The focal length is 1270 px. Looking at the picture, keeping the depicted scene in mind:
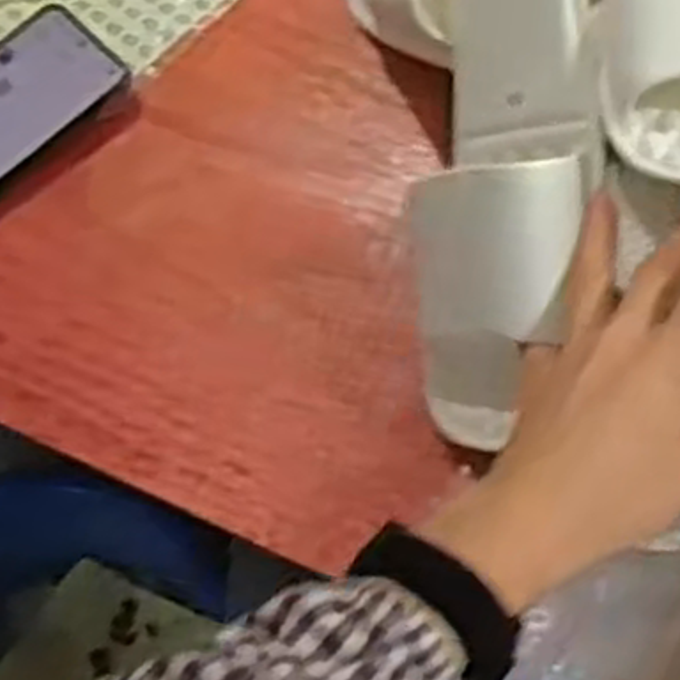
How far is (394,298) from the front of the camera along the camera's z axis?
0.621 meters

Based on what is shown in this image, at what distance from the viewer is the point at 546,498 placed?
0.431m

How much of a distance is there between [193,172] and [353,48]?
0.368 feet

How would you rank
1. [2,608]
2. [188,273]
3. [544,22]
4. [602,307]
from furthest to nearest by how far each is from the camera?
[2,608] > [188,273] > [544,22] > [602,307]

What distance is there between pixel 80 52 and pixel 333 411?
0.820 feet

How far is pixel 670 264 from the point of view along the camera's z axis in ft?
1.612

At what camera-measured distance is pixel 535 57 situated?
56.2cm

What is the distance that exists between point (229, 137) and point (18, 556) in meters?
0.410

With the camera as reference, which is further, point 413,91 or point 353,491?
point 413,91

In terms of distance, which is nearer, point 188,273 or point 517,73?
point 517,73

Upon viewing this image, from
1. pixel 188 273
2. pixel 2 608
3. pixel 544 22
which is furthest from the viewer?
pixel 2 608

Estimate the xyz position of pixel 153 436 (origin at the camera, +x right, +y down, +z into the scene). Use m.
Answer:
(-0.085, 0.044, 0.600)

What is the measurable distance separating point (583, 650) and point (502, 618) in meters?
0.119

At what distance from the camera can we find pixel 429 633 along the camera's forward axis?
1.286ft

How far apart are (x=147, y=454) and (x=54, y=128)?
0.638ft

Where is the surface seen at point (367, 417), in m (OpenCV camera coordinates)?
(0.013, 0.036, 0.598)

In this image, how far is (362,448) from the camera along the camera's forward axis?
0.591 metres

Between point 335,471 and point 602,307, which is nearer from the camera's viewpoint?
point 602,307

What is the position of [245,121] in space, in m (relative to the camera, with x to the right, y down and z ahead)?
(-0.049, -0.116, 0.676)

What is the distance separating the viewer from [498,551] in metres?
0.421

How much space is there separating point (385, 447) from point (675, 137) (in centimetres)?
19.6

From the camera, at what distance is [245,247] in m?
0.638

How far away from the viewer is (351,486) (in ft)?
1.917
